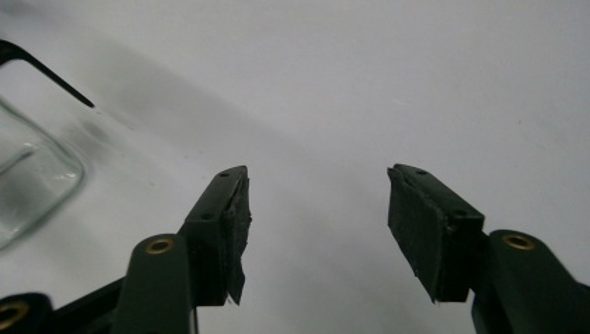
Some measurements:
1. Which is at less depth: the jar near x=31, y=176 or pixel x=292, y=228?
pixel x=292, y=228
2. whether pixel x=80, y=288 is farther from the viewer than pixel x=365, y=46
No
3. How far is pixel x=216, y=118 from me, looking through this camera (inches)?
8.5
4. Pixel x=262, y=210 vs pixel x=43, y=70: is the first one nearer the camera?
Yes
5. How far back from the lens is pixel x=541, y=208 (inches)?
6.5
